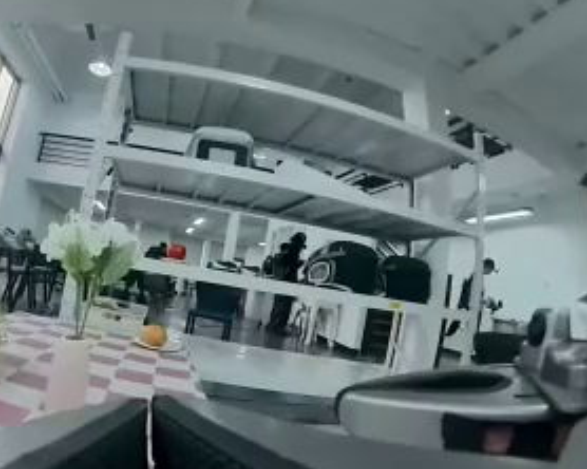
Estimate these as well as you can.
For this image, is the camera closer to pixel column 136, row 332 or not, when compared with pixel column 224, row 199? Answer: yep
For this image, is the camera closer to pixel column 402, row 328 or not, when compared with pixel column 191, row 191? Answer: nope
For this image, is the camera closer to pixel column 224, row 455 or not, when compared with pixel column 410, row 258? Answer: yep
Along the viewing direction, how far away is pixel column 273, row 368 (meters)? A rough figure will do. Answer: ~1.5 meters
